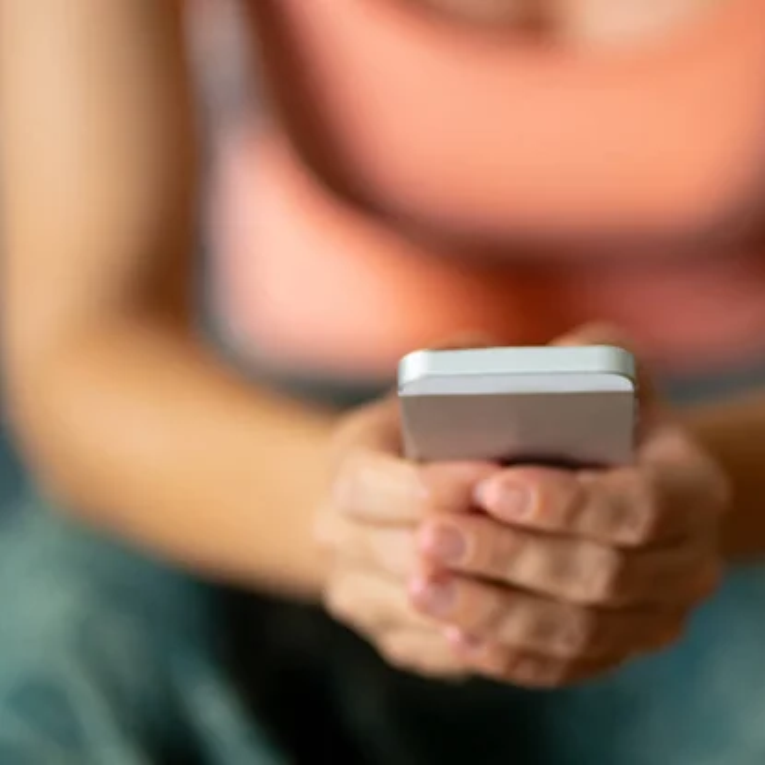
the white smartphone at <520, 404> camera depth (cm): 68.5
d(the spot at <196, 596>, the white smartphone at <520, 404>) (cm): 22.2
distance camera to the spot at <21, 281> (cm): 92.2
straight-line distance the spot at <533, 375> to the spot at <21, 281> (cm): 32.1
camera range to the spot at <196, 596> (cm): 86.0
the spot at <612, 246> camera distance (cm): 97.0
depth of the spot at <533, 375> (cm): 67.2
